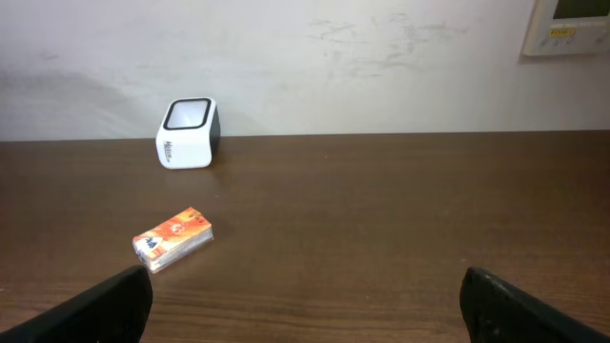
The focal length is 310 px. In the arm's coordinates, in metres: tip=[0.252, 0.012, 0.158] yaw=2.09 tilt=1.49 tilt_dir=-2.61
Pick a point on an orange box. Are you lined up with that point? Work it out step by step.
Orange box: at (173, 237)
Spot straight below the gripper: below the image
Offset right in the image ≈ -0.151 m
Offset up in the image ≈ 0.190 m
Image right, in the arm's axes = (cos(yaw), sin(yaw)) = (cos(2.09), sin(2.09)) = (-0.496, 0.868)
Image up, in the arm's axes = (-sin(yaw), cos(yaw)) = (-0.868, -0.496)
Move = offset right * image right + offset up * image up = -0.151 * (-0.496, 0.868) + 0.190 * (-0.868, -0.496) = (-0.090, -0.225) m
Goal = tip + move = (0.252, 0.012) + (-0.090, -0.225) = (0.162, -0.213) m
Length of the move = sqrt((-0.090)^2 + (-0.225)^2) = 0.242 m
Lined up (within 0.02 m)? 0.242 >= 0.02, so no
